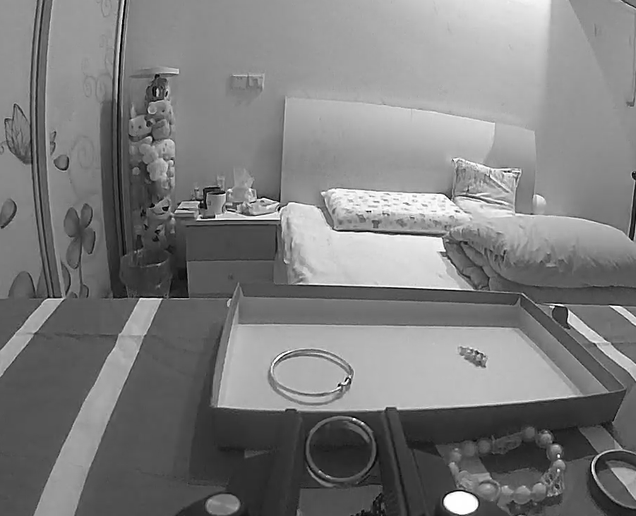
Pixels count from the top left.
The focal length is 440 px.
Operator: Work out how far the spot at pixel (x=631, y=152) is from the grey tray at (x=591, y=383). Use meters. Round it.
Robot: 3.1 m.
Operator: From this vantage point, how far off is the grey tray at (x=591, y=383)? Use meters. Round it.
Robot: 0.3 m.
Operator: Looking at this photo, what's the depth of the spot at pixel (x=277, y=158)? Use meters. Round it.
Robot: 2.3 m.
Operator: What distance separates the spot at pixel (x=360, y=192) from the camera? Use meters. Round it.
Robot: 2.2 m.
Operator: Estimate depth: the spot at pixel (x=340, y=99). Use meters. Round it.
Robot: 2.2 m.
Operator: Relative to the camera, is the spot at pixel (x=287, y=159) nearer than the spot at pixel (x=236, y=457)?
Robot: No.
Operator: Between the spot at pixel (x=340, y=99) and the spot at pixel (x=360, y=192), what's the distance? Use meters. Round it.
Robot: 0.5 m.
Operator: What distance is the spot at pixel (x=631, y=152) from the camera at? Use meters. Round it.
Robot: 2.5 m.
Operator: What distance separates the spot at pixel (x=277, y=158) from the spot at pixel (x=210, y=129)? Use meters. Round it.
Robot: 0.4 m.
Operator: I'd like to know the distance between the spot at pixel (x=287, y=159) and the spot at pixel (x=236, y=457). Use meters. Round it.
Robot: 2.1 m.
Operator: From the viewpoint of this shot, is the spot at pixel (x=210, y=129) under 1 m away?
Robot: No.
